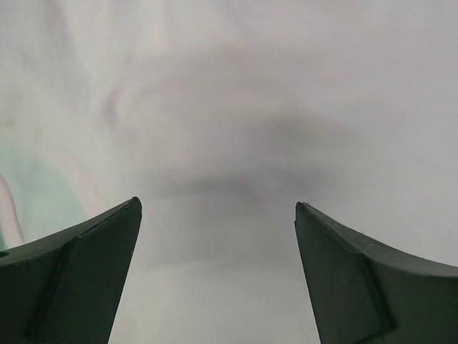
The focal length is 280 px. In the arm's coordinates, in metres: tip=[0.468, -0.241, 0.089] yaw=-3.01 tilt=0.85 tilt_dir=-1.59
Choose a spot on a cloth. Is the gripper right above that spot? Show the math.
Cloth: at (227, 111)
Where the gripper would land: (205, 192)
Error right in the picture ≈ 0.017 m
Error up in the picture ≈ 0.063 m
Picture right, in the arm's axes = (cos(yaw), sin(yaw)) = (cos(-3.01), sin(-3.01)) = (-0.991, -0.131)
Picture up, in the arm's axes = (-sin(yaw), cos(yaw)) = (0.131, -0.991)
Move = error right × picture right + error up × picture up = 0.017 × (-0.991, -0.131) + 0.063 × (0.131, -0.991) = (-0.009, -0.065) m
Target = tip + move = (0.468, -0.241) + (-0.009, -0.065) = (0.459, -0.306) m
Length of the move = √((-0.009)² + (-0.065)²) = 0.066 m
Lined up (within 0.02 m)? 0.066 ≥ 0.02, so no
